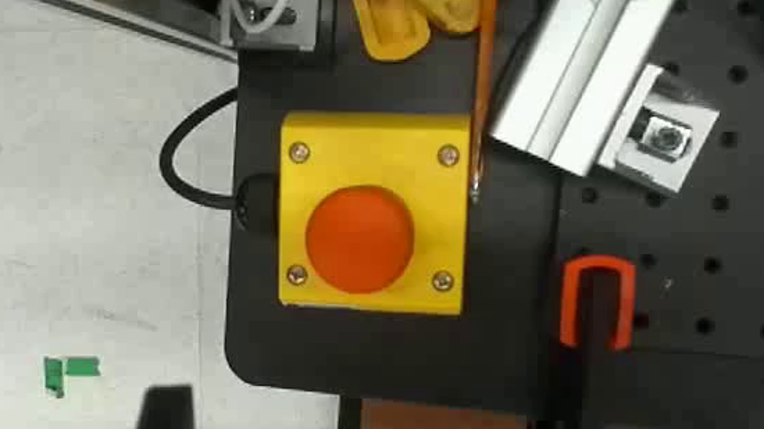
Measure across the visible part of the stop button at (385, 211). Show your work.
Actual span ≈ 7.5 cm
Endpoints: (272, 206), (467, 215)
Span in the image = √((467 − 272)² + (215 − 206)²) = 195 px
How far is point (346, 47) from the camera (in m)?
0.438
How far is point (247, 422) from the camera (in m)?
1.225
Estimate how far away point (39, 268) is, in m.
1.248
